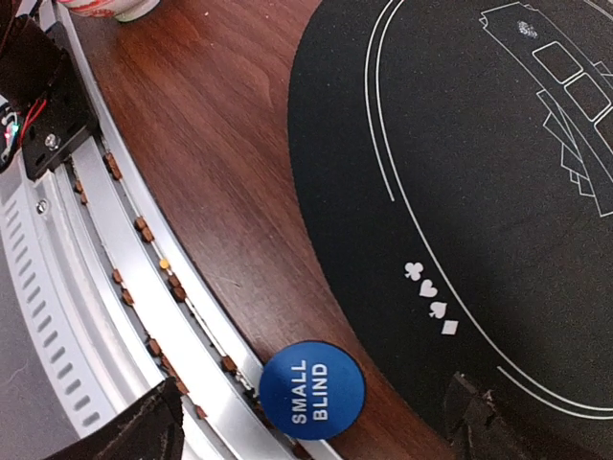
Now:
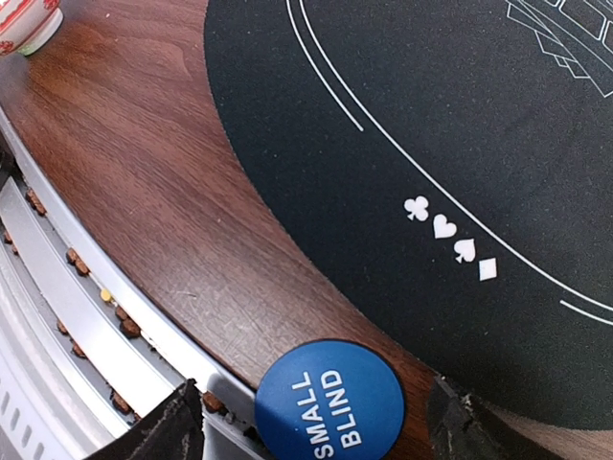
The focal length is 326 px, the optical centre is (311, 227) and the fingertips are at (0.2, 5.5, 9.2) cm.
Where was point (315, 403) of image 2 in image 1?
[304, 383]
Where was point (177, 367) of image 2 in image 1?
[208, 333]
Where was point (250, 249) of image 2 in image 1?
[288, 265]
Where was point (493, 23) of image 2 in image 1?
[528, 130]
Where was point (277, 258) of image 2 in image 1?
[306, 276]
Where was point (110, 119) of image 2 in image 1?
[197, 121]
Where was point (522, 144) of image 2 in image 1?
[510, 242]
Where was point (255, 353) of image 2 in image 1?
[271, 338]
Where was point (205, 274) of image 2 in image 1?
[251, 273]
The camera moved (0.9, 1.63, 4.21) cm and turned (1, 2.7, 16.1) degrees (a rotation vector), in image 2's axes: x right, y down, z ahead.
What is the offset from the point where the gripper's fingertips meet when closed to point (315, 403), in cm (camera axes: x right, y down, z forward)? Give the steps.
In image 1: (304, 383)
Lens distortion: too large to triangulate
Depth by eye ~ 9.4 cm
Right of the camera ~ 0.1 cm
Down from the camera ~ 5.6 cm
Offset = (right, down, depth) - fingertips = (0.1, 5.6, 9.4) - (0.2, 5.5, 9.2) = (-0.1, 0.1, 0.2) cm
Between the fingers? yes
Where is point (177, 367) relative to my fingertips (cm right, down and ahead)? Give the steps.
In image 1: (208, 333)
Lens distortion: too large to triangulate
Depth by eye ~ 10.4 cm
Right of the camera ~ -4.8 cm
Down from the camera ~ 5.1 cm
Offset = (right, down, depth) - fingertips = (-4.8, 5.1, 10.4) - (0.2, 5.5, 9.2) = (-5.0, -0.4, 1.2) cm
Between the fingers? no
